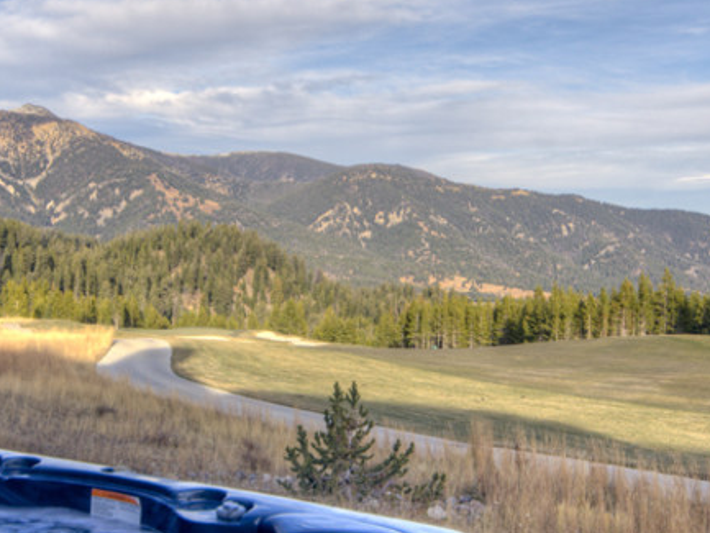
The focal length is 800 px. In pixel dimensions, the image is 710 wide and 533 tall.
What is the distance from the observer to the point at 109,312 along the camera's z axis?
6243 centimetres

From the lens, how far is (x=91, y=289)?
76306mm

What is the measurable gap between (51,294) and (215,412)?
52.4 meters

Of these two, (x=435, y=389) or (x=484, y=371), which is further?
(x=484, y=371)

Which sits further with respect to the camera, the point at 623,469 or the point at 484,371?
the point at 484,371

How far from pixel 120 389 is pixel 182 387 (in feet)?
12.0

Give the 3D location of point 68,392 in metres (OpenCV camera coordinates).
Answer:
(-4.79, 2.11, 12.86)

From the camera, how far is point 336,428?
6.09 metres

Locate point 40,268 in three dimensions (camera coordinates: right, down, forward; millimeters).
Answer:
(-31058, 175, 76116)

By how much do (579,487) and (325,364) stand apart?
66.8ft

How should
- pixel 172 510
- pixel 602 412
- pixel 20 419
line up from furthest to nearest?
1. pixel 602 412
2. pixel 20 419
3. pixel 172 510

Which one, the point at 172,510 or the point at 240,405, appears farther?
the point at 240,405

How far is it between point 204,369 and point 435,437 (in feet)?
40.6

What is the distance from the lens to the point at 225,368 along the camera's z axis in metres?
24.2

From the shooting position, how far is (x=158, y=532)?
3.35m

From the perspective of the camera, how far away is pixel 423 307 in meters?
66.6

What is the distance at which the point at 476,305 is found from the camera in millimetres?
65000

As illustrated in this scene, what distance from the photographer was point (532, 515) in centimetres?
602

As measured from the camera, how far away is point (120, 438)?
9.31m

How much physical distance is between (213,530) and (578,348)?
4048cm

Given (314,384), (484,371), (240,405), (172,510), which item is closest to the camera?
(172,510)

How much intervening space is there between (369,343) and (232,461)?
66.9m

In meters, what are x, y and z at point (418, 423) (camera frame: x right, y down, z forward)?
(1.14, 2.85, 14.42)
